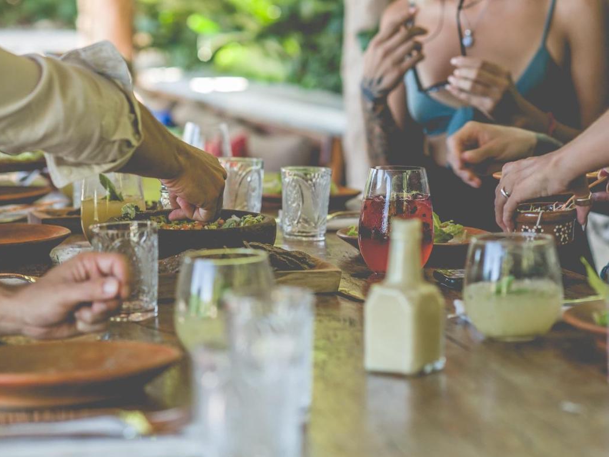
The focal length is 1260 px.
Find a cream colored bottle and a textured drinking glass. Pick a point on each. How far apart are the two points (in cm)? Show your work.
Cream colored bottle: pixel (404, 311), depth ≈ 115.9 cm
Textured drinking glass: pixel (249, 420), depth ≈ 93.3 cm
Offset in the image plane ≈ 16.1 cm
Depth offset = 115.9 − 93.3 = 22.6 cm
Total distance = √(offset in the image plane² + depth offset²) = √(16.1² + 22.6²) = 27.7 cm
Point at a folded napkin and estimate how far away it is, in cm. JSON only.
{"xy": [45, 447], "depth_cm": 98.1}
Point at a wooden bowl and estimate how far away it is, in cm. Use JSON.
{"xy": [57, 372], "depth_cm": 113.0}
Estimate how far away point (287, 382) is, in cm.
93.6
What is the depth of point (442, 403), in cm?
112.2
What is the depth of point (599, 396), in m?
1.137
